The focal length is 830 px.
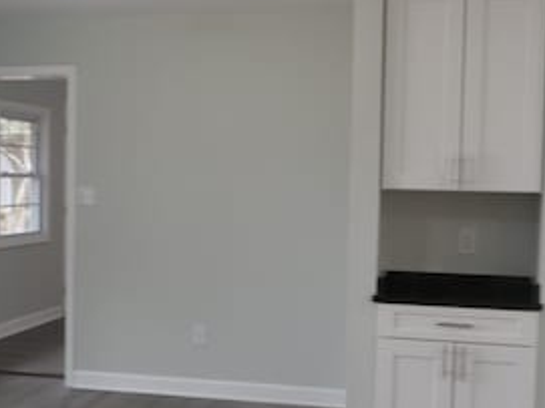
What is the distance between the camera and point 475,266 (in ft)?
14.3

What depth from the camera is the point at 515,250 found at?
4.34 metres

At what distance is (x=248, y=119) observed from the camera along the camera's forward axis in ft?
17.2

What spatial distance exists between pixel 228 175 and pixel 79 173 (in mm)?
1018

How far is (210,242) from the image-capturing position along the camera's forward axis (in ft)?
17.4

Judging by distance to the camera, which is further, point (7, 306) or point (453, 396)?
point (7, 306)

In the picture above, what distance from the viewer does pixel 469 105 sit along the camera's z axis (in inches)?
149

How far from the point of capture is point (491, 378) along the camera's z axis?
370 cm

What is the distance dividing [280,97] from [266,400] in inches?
75.8

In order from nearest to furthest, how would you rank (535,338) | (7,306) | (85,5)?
(535,338), (85,5), (7,306)

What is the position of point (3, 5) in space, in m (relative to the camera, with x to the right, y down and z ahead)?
(-1.68, -1.24, 5.08)

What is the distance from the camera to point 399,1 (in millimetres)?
3804

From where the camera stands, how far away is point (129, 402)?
16.9 feet

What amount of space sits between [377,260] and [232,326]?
1.69 m

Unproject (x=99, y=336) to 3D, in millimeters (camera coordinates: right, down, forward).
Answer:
(-1160, 889, 5438)

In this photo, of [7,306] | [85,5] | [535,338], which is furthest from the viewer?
[7,306]

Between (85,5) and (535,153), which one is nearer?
(535,153)

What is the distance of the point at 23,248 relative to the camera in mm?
7325

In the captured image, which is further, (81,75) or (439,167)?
(81,75)

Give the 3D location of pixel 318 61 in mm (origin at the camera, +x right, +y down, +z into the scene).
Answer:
(280, -882, 5166)

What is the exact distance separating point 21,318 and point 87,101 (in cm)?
275

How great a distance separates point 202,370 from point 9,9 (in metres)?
2.64

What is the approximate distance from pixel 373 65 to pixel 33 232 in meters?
4.73
